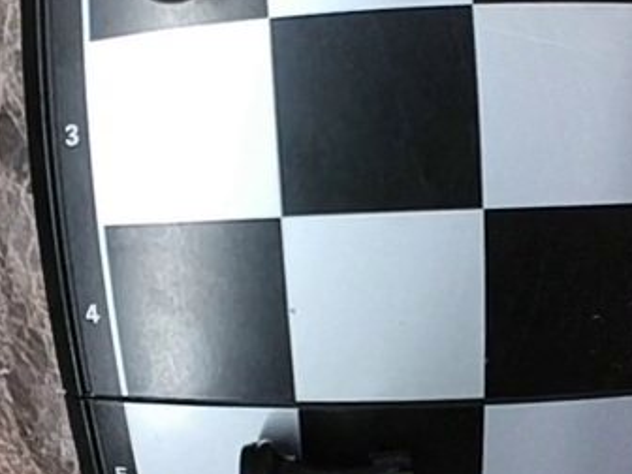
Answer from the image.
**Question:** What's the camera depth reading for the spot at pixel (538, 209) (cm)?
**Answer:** 9.5 centimetres.

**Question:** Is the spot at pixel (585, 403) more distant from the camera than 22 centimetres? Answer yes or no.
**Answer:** No.

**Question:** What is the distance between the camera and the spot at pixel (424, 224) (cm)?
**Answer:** 9.9 centimetres.

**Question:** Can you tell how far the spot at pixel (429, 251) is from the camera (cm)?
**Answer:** 9.9 centimetres.

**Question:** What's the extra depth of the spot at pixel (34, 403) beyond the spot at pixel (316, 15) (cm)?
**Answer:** 4.0 centimetres.

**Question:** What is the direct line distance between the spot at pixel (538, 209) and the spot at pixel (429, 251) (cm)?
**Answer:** 1.8 centimetres.

